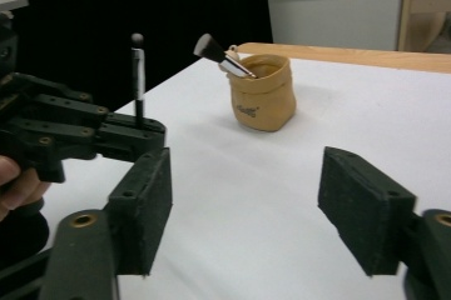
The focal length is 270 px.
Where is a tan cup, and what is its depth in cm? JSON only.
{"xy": [264, 103], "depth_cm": 32.4}
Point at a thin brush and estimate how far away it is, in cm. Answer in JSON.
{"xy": [208, 50], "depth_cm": 29.2}
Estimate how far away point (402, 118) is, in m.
0.304
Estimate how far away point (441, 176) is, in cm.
23.6
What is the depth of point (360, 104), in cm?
34.3
